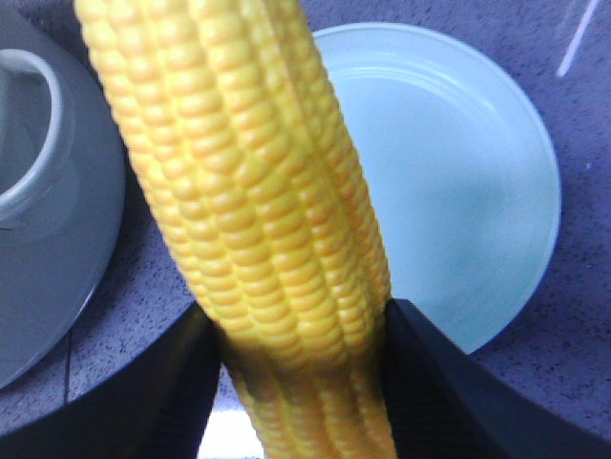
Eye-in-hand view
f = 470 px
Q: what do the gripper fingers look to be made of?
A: Black rubber or plastic
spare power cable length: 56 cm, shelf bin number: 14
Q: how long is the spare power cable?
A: The spare power cable is 56 cm long.
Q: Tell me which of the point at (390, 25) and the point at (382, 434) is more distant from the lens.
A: The point at (390, 25).
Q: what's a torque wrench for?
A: It tightens a fastener to a set torque.
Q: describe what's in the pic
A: A gripper with dark fingers is at a yellow corn cob, above a speckled dark surface with a pale blue round dish and a grey round object at the left.
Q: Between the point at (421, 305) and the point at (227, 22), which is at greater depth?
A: The point at (421, 305).
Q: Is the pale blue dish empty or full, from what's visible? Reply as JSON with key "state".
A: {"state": "empty"}
